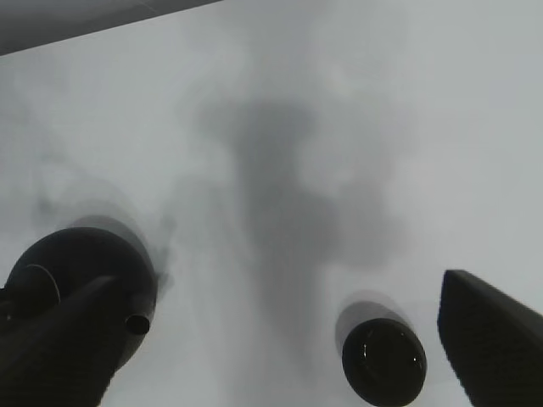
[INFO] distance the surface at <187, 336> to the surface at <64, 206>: 19.9 cm.
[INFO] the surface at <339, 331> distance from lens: 32.0 cm.
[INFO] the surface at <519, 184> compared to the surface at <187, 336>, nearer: The surface at <519, 184>.
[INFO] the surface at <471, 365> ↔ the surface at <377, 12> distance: 30.1 cm.
